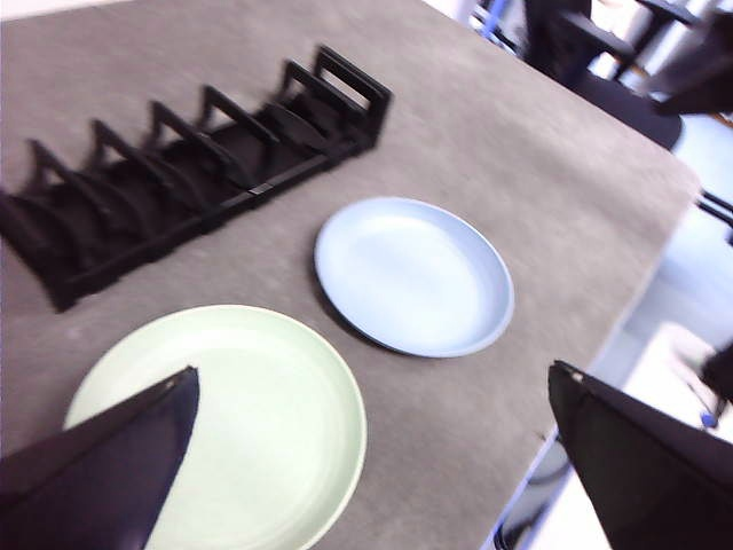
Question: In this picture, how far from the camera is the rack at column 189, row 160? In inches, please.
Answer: 21.0 inches

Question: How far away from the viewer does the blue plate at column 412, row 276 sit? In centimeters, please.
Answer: 53.2 centimeters

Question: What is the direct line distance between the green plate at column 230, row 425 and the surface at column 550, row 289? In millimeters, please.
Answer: 365 millimeters

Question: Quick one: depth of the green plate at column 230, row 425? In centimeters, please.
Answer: 38.6 centimeters

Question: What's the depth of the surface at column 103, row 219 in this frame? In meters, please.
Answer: 0.402 meters

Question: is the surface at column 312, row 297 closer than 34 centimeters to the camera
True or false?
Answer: false

